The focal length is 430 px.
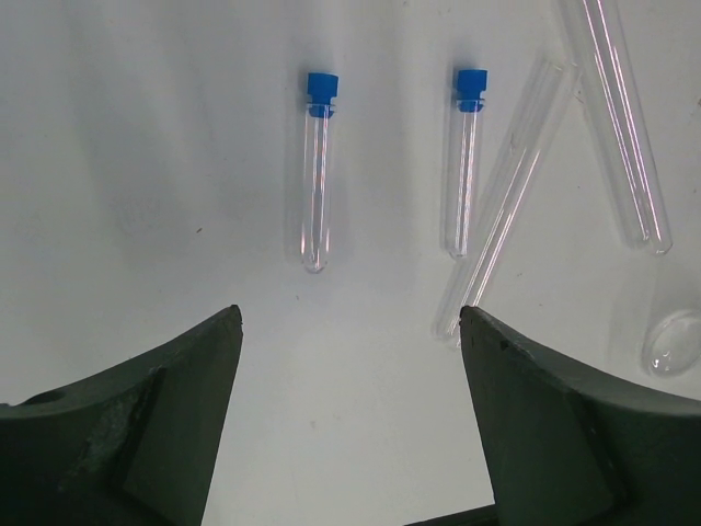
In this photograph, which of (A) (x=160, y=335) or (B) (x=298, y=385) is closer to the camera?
(A) (x=160, y=335)

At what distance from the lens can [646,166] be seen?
0.221m

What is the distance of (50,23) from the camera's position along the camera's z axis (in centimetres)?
15.6

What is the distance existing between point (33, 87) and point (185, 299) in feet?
0.336

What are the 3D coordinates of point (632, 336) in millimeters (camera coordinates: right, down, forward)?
(170, 43, 259)

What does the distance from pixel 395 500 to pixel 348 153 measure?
0.710ft

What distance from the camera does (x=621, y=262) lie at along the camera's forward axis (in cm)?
23.8

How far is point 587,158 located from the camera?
0.213 meters

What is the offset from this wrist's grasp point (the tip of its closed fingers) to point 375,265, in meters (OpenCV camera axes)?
(0.012, -0.018, 0.063)

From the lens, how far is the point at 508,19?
184mm

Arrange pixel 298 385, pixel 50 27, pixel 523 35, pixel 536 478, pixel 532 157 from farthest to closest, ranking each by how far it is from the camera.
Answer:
pixel 298 385, pixel 532 157, pixel 523 35, pixel 50 27, pixel 536 478

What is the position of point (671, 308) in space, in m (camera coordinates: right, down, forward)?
(0.193, 0.025, 0.257)

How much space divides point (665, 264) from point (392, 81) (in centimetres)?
19.1

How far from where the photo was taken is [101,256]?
188mm

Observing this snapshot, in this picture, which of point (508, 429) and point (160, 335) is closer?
point (508, 429)

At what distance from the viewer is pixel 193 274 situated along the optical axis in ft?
0.649

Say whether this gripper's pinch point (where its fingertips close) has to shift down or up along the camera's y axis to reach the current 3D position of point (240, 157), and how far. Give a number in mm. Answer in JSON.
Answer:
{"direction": "up", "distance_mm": 65}

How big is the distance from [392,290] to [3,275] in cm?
17.5

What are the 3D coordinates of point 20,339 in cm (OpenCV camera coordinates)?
(-15.3, 3.3, 19.4)

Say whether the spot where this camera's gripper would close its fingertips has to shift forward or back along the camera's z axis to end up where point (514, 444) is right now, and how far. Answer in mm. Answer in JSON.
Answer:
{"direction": "back", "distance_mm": 53}

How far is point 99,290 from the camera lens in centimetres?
19.3

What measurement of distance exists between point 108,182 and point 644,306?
0.292m

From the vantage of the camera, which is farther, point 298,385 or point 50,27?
point 298,385

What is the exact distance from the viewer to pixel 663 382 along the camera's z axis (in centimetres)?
27.7

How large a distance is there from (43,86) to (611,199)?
0.264 meters

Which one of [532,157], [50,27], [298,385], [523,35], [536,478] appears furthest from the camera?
[298,385]

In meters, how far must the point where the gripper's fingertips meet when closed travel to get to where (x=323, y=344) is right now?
0.078
